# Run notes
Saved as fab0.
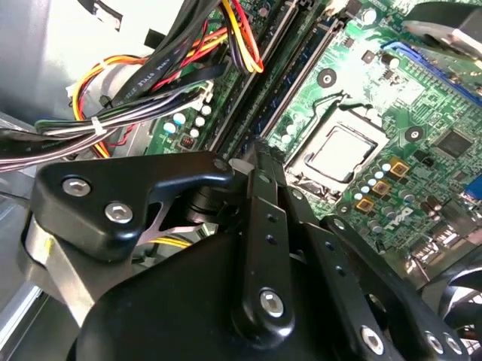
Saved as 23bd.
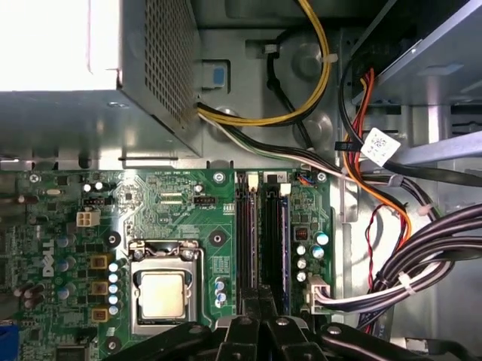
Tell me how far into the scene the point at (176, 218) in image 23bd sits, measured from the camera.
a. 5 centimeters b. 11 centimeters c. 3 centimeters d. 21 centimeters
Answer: d.
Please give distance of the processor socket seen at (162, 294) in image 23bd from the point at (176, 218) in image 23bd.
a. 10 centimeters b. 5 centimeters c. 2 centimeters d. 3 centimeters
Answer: b.
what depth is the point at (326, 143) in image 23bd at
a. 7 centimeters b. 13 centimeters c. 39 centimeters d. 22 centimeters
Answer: d.
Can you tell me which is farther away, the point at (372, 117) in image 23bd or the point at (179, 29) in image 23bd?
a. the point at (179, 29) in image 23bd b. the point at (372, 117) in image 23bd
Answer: b.
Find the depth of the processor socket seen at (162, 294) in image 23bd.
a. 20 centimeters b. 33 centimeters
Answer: a.
